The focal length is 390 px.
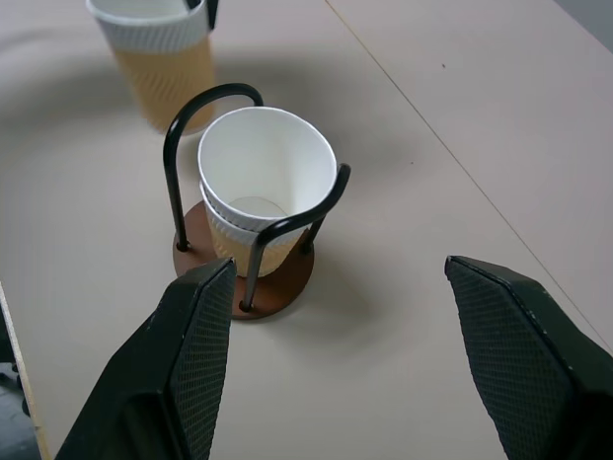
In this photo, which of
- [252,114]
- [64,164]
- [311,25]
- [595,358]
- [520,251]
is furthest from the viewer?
[311,25]

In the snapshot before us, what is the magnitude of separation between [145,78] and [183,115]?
8.6cm

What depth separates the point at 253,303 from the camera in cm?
27.8

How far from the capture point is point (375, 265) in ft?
1.042

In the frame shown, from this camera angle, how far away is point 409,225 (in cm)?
34.4

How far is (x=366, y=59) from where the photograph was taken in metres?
0.438

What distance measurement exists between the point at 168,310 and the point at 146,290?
0.728ft

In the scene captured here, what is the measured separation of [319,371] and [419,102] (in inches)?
11.93

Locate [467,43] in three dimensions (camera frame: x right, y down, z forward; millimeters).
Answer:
(205, -238, 497)

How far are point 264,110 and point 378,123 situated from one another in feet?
0.689

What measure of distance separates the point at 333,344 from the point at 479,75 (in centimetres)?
37.9

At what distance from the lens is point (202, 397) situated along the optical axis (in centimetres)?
7.3

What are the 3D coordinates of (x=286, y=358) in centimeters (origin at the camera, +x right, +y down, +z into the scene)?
(-1.4, 9.0, 27.2)

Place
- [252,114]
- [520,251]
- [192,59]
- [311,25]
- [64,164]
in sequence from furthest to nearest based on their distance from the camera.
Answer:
1. [311,25]
2. [520,251]
3. [64,164]
4. [192,59]
5. [252,114]

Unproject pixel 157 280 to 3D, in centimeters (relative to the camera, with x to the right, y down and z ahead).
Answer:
(-10.7, 3.7, 27.8)

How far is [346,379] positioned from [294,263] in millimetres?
91

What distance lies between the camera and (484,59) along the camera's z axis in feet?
1.605

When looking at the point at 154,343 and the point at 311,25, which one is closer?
the point at 154,343

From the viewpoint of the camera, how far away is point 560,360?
0.062m

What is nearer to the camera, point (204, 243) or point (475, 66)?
point (204, 243)

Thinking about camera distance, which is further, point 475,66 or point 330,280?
point 475,66

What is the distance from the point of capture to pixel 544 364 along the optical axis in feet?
0.214

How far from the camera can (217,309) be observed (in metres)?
0.086
